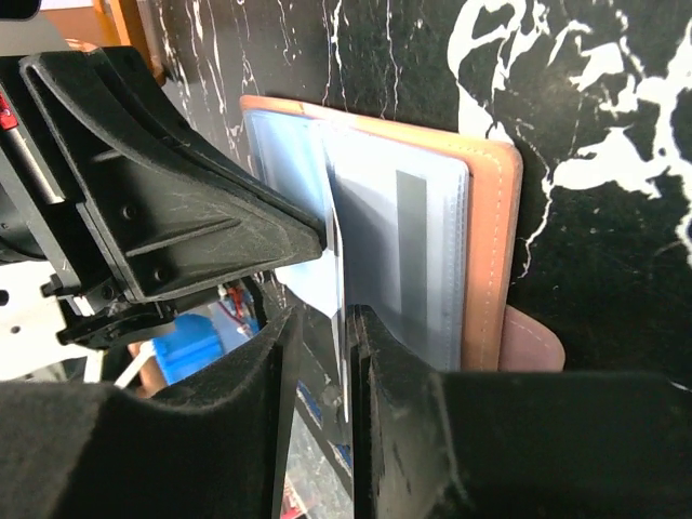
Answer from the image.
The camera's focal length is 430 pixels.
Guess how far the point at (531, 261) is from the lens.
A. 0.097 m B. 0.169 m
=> A. 0.097 m
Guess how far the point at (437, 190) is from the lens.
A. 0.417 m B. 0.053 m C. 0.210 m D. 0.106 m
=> D. 0.106 m
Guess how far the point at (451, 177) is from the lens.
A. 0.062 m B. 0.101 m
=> B. 0.101 m
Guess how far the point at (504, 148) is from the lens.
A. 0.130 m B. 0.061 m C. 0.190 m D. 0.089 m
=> D. 0.089 m
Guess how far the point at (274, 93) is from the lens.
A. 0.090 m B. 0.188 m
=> B. 0.188 m
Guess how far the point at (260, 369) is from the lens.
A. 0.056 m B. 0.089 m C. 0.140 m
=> B. 0.089 m
